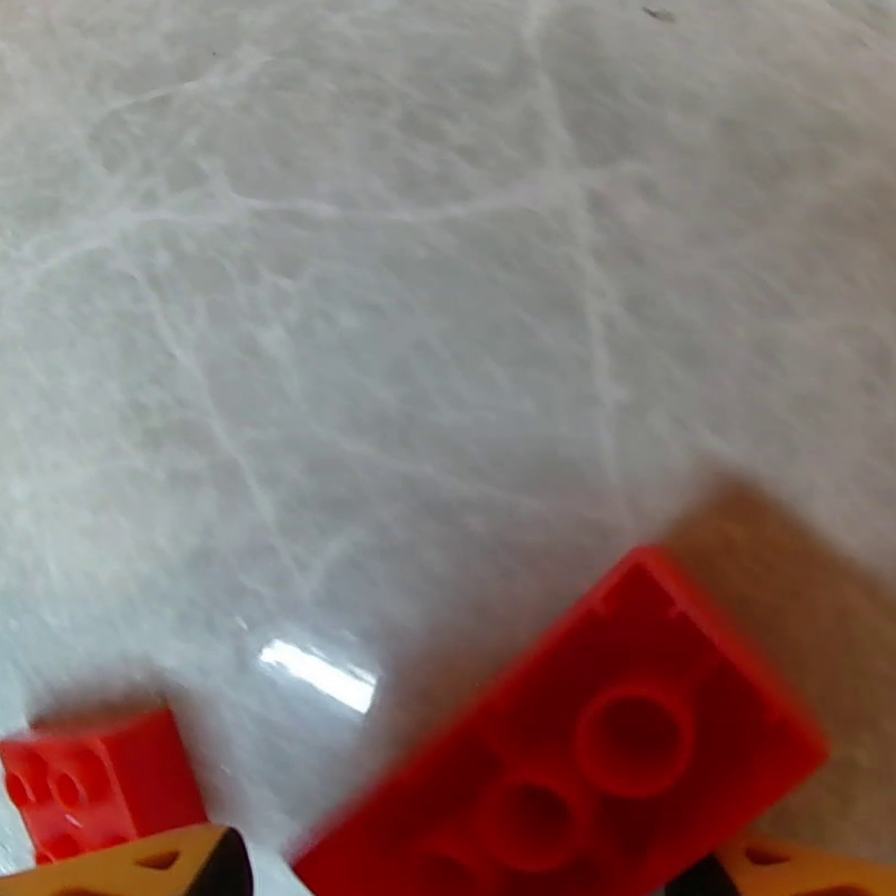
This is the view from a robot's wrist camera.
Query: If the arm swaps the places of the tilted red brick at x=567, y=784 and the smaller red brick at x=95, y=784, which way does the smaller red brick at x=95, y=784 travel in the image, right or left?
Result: right
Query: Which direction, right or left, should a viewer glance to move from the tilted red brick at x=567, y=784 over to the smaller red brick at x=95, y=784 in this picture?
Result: left
